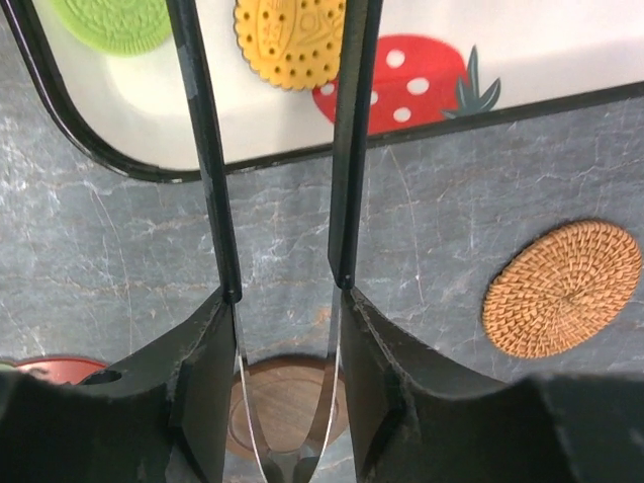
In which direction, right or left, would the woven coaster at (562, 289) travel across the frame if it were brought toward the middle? left
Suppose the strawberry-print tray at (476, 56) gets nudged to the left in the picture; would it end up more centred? yes
